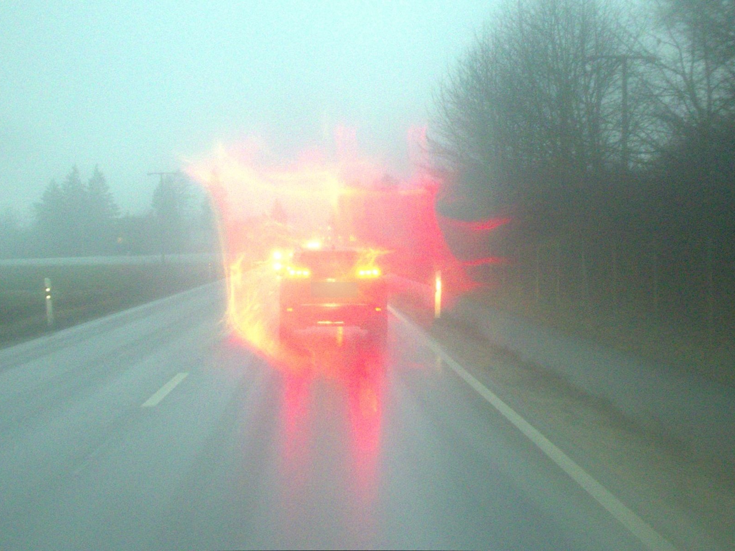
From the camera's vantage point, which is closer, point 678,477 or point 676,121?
point 678,477

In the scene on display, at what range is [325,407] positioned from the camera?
24.4 meters

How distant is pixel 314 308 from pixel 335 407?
1.55 m

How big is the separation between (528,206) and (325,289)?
31352 mm

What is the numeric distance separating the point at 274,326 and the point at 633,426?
412 inches

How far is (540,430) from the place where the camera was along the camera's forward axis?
13.0m

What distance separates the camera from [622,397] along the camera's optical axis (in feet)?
56.7

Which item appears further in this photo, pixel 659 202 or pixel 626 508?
pixel 659 202

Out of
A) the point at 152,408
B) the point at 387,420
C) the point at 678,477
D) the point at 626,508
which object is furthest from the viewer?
the point at 387,420

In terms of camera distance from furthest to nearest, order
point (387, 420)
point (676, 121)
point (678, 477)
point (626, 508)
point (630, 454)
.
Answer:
point (676, 121) → point (387, 420) → point (630, 454) → point (678, 477) → point (626, 508)

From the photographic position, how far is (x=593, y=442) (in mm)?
12730

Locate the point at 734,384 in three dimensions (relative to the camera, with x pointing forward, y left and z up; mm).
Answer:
(20504, -4752, -1396)

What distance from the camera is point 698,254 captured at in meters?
33.1

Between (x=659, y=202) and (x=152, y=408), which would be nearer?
(x=152, y=408)

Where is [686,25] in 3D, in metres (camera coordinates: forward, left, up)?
(19.18, -3.88, 3.01)

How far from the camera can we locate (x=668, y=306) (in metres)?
38.1

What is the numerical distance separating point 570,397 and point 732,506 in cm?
759

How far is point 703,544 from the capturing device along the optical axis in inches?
341

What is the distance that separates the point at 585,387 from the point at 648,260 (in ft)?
66.5

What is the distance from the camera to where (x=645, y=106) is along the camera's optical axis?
1148 inches

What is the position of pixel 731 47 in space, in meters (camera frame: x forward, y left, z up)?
(19.58, -4.51, 2.81)

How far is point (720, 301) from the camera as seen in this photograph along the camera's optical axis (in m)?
30.9

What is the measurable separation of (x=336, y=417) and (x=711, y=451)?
11971 millimetres
